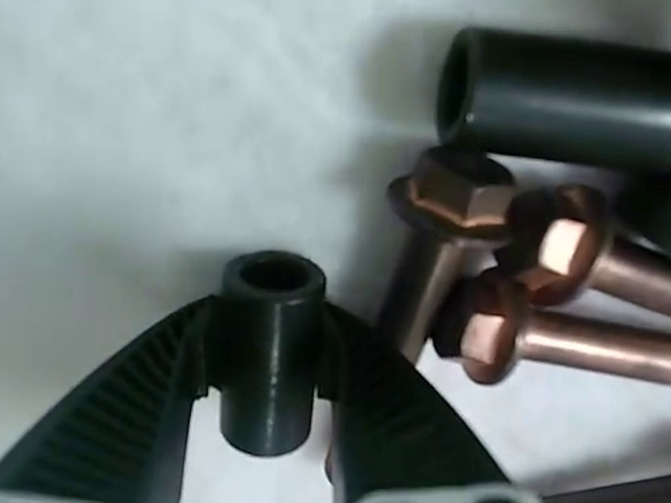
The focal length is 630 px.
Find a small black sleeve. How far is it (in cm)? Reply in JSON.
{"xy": [272, 374], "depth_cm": 12.1}
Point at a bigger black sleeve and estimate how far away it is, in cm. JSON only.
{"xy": [582, 101], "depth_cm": 9.8}
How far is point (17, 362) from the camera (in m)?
0.155
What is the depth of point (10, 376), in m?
0.157
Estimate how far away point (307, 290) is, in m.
0.119
